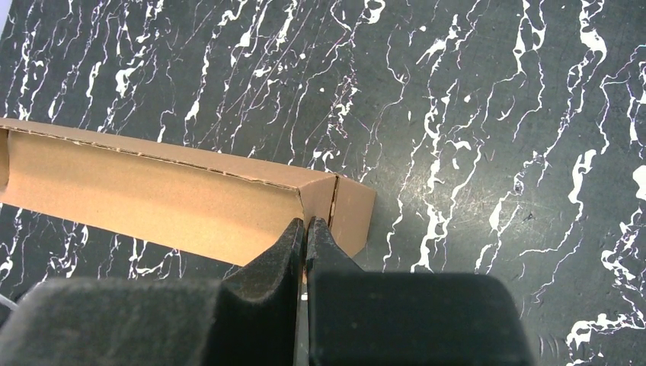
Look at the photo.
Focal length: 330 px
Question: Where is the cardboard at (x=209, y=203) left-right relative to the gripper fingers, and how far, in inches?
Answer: 2.3 in left, more or less.

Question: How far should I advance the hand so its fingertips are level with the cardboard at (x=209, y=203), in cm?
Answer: About 3.5 cm.

